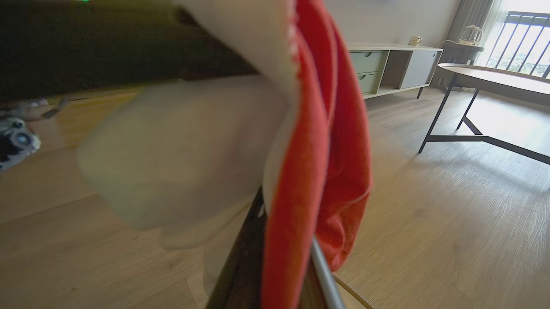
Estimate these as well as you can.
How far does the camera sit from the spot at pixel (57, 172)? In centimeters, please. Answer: I'd say 96.5 cm.
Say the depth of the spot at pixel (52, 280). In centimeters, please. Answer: The spot at pixel (52, 280) sits about 55.9 cm away.
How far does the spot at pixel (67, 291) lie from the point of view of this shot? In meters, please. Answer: The depth is 0.539 m.
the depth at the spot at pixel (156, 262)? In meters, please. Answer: Roughly 0.616 m from the viewpoint.
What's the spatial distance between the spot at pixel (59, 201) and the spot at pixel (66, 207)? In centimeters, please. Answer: Roughly 5.9 cm in a straight line.
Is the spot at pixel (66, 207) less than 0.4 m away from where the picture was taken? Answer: No
